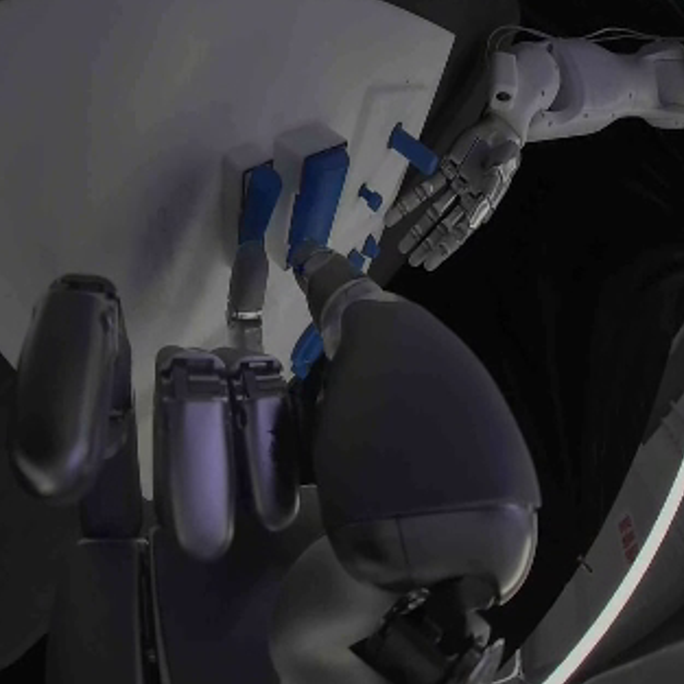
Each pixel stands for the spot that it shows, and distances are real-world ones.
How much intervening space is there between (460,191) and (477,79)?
0.217 metres

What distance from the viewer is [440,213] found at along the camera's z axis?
0.364 m

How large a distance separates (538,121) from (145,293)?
19.32 inches

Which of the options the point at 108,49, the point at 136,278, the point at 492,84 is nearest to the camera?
the point at 108,49

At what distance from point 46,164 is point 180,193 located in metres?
0.056

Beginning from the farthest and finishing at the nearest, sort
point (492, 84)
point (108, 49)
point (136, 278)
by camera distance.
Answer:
1. point (492, 84)
2. point (136, 278)
3. point (108, 49)

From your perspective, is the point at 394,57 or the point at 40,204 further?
the point at 394,57

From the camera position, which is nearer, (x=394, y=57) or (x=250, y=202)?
(x=250, y=202)

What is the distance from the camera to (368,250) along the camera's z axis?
1.098 feet

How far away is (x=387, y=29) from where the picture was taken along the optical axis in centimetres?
14.5

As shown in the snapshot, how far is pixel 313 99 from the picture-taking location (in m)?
0.135

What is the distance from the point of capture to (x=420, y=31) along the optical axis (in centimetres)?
17.5

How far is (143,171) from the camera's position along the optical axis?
82mm

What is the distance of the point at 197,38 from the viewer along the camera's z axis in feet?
0.226

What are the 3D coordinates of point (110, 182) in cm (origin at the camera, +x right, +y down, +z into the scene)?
(-7.7, -4.3, 7.3)

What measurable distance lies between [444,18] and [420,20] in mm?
53

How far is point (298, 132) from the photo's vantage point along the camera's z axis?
137mm

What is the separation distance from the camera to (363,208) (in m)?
0.272

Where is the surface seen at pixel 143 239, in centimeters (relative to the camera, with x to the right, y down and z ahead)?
(-8.0, -3.3, 9.8)

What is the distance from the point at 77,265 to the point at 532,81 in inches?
18.74

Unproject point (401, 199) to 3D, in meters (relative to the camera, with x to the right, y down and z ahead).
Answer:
(0.087, -0.159, 0.396)

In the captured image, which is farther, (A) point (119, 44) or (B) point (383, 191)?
(B) point (383, 191)

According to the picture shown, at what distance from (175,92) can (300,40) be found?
6.3cm
